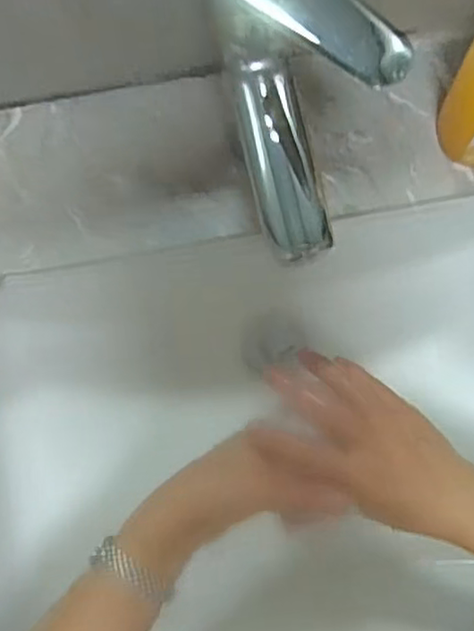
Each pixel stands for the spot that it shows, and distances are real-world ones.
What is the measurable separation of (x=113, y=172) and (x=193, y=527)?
0.911 feet

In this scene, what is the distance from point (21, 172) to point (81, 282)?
0.387 feet

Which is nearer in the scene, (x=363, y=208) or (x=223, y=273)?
(x=363, y=208)

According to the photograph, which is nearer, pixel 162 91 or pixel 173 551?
pixel 173 551

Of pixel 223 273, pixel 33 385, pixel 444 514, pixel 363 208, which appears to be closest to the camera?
pixel 444 514

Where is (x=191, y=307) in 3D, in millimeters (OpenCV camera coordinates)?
(-44, -7, 631)

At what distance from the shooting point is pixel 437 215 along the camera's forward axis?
579 mm

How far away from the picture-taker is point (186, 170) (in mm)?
499

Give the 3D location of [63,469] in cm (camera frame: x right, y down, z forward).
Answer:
(-15.4, 13.8, 55.4)

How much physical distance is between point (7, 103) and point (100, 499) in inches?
13.13

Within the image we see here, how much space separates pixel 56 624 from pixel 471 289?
0.442 m

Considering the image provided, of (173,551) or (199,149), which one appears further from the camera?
(199,149)

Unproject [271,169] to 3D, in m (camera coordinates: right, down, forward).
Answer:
(0.021, -0.082, 0.369)

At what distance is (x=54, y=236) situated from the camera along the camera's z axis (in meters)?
0.490

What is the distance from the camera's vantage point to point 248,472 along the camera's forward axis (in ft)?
1.213

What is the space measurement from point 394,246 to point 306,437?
29.0cm

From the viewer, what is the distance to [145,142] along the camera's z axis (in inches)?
19.91

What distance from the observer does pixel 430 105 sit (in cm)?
49.3

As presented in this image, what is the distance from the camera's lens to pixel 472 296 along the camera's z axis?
0.569 m

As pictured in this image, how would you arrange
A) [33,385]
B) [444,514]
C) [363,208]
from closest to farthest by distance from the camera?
[444,514] → [363,208] → [33,385]

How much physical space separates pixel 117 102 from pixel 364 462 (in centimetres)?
33.6

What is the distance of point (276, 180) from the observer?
1.208 ft

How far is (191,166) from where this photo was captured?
0.498 metres
